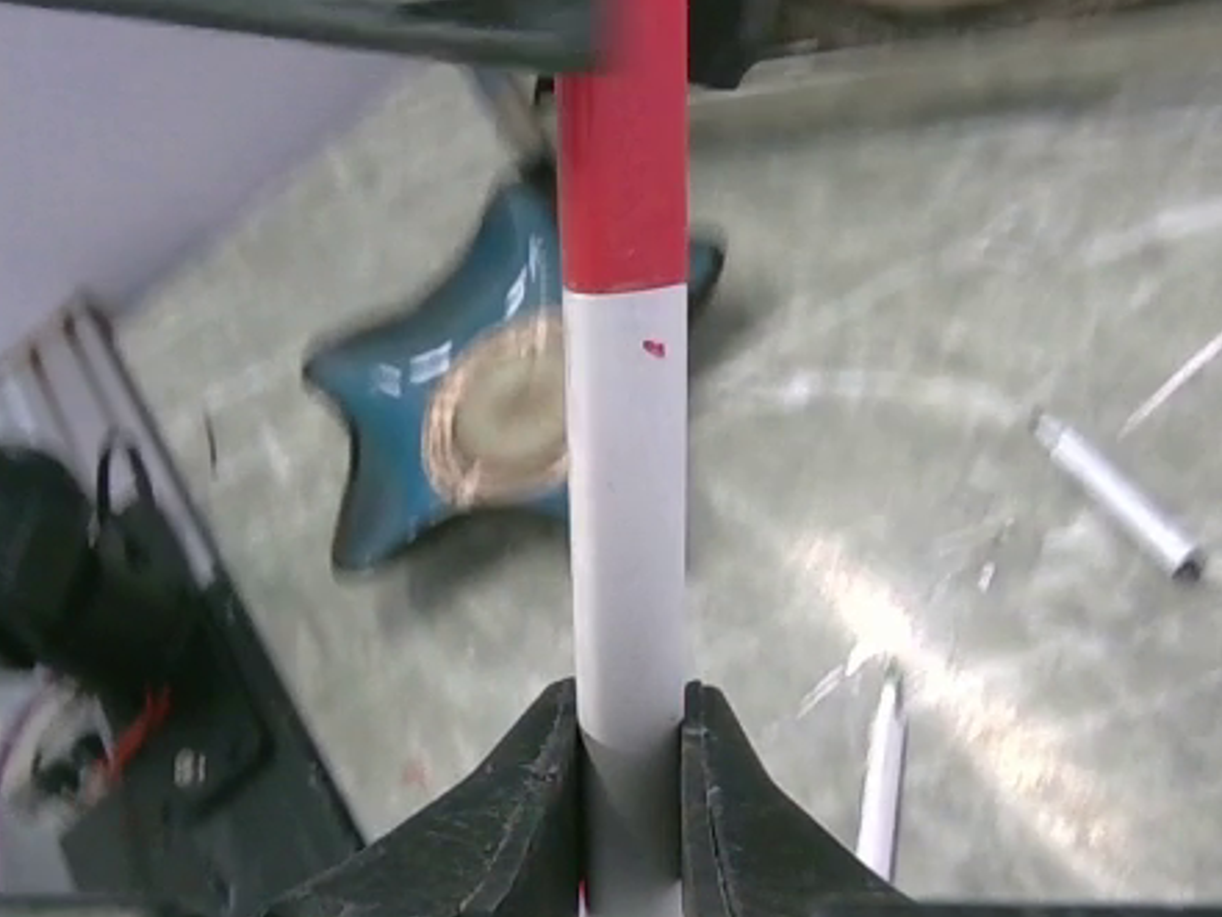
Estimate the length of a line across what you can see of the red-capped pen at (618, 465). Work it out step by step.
Real size ≈ 1.2 cm
Opposite edges: (568, 466), (687, 464)
Size in the image = √((687 - 568)² + (466 - 464)²) = 119 px
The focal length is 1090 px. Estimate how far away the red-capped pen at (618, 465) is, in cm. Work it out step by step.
Depth = focal length × real size / size in the image = 1090 × 1.2 / 119 = 11.0 cm
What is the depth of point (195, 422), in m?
0.62
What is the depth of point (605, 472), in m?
0.11
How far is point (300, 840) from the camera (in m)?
0.46
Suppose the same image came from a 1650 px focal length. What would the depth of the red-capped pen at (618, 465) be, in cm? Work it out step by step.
Depth = focal length × real size / size in the image = 1650 × 1.2 / 119 = 16.6 cm
